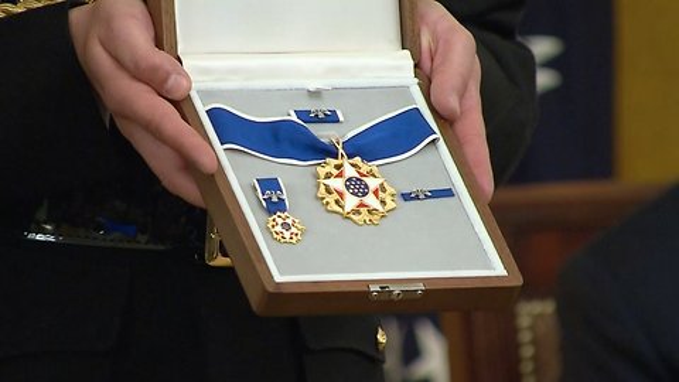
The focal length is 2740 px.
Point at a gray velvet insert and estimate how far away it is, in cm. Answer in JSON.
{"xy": [337, 234], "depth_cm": 186.7}
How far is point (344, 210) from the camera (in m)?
1.884
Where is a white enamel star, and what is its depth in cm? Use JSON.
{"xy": [355, 188], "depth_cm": 189.3}
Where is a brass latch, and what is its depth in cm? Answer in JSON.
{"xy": [395, 292], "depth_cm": 181.8}
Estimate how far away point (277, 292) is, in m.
1.784
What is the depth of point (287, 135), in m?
1.911
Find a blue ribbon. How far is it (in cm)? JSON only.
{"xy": [311, 149], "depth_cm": 191.7}
